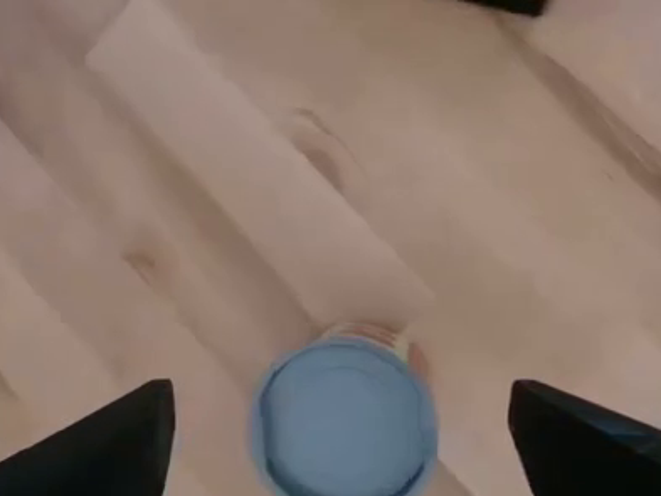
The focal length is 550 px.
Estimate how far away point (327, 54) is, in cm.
22.2
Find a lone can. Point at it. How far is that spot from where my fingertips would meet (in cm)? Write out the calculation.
Where the fingertips would meet: at (351, 399), depth ≈ 10.9 cm
Lone can: at (343, 427), depth ≈ 17.7 cm
Ahead = object depth - fingertip depth = 17.7 - 10.9 = 6.8 cm
Right of the fingertips ≈ 0.4 cm
Down from the fingertips ≈ 2.1 cm
Straight-line distance = √(ahead² + right² + down²) = √(6.8² + 0.4² + 2.1²) = 7.1 cm
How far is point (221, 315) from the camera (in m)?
0.24
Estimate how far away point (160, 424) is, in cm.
9.6
